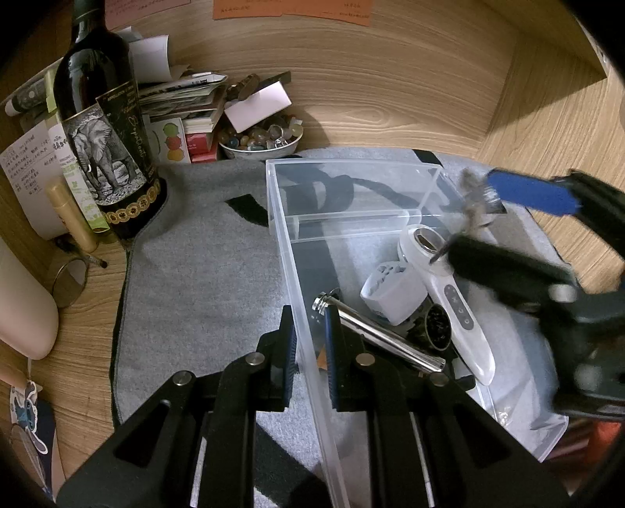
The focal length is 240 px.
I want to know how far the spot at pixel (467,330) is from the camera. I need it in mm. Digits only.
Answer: 147
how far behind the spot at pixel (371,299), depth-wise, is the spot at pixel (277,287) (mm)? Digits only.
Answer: 30
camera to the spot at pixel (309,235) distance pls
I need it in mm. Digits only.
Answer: 222
